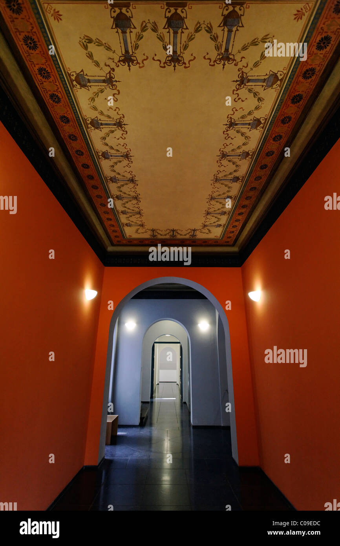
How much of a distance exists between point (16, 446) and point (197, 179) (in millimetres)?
2916

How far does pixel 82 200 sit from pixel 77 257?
72cm

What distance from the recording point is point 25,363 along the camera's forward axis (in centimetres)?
216

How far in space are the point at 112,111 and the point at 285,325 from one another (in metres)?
2.61

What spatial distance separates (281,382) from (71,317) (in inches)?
99.7

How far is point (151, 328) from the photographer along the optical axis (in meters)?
9.49

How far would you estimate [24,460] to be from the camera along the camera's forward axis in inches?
83.4

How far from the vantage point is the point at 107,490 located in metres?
3.20

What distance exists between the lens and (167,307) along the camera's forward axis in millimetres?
7242

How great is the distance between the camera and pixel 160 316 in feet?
23.4

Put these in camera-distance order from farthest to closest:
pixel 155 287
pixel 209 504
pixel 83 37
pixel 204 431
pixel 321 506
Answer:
pixel 155 287 → pixel 204 431 → pixel 209 504 → pixel 321 506 → pixel 83 37

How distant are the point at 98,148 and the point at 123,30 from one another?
3.43 ft

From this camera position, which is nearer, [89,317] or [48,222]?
[48,222]

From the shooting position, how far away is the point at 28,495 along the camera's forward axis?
2.16 m

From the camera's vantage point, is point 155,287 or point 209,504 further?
point 155,287

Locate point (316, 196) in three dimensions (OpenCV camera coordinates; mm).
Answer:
(1225, -639, 2229)

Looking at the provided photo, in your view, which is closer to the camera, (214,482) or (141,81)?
(141,81)

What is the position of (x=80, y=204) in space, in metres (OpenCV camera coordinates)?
(-1.12, -0.86, 3.35)

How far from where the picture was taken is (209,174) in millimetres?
2869

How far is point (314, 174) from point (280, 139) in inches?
18.8

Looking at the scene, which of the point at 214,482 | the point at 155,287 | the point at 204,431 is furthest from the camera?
the point at 155,287

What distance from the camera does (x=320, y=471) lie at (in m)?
2.11

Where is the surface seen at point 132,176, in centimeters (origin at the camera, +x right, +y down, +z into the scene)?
(-42, -106, 292)
